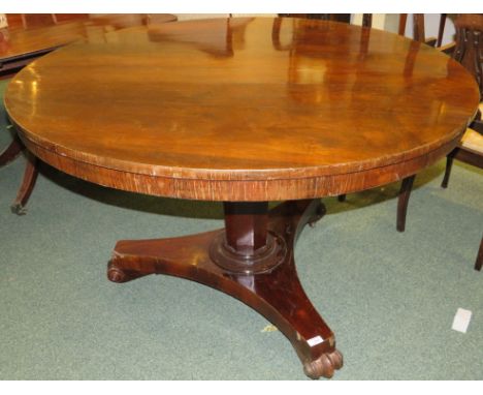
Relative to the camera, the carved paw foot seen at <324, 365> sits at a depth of 6.6ft.
